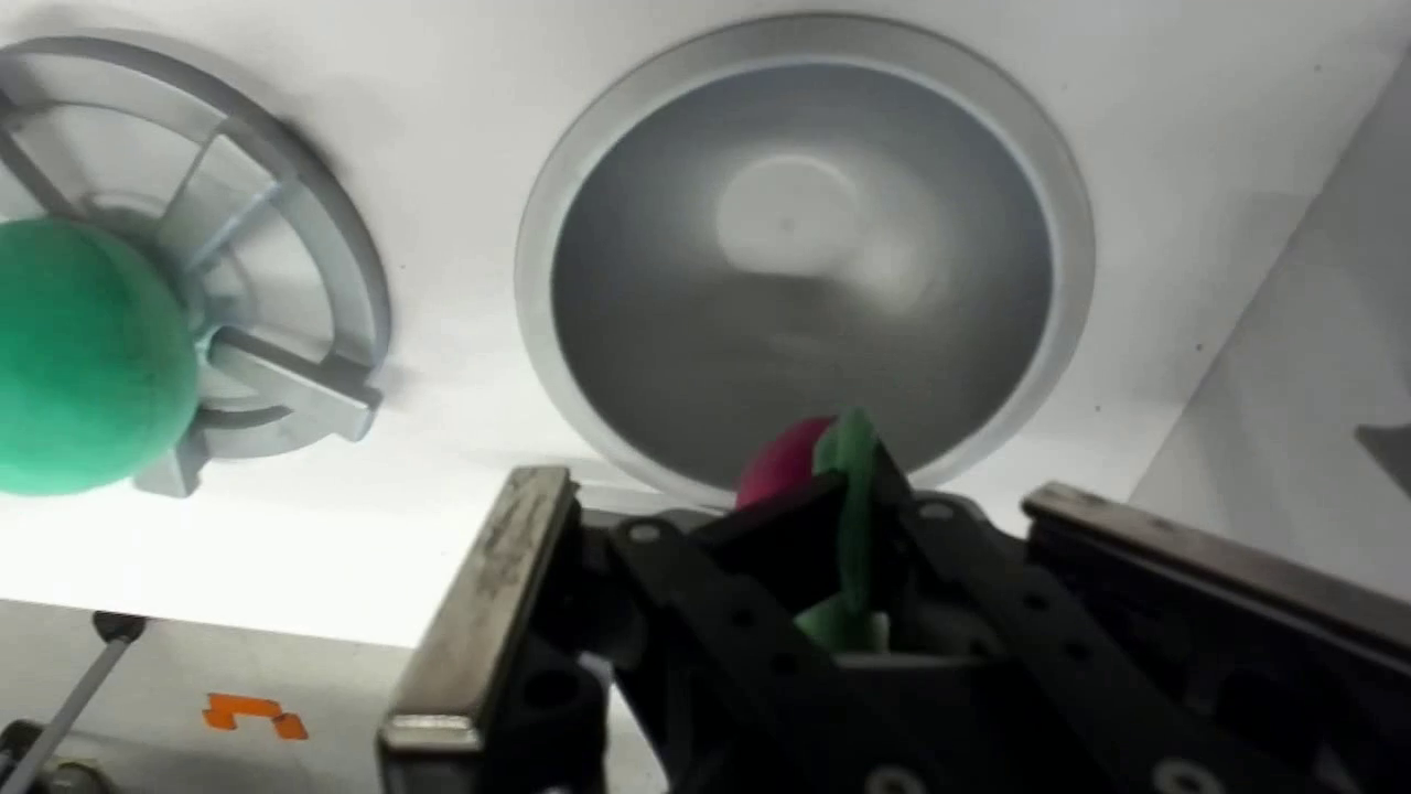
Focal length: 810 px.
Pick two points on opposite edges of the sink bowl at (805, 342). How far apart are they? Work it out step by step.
Real size ≈ 15.4 cm
Edge pixels: (516, 282), (1093, 229)
Apparent size = √((1093 - 516)² + (282 - 229)²) = 579 px
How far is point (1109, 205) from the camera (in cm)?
20.7
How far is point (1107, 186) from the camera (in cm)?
20.5
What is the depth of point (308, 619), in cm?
33.4
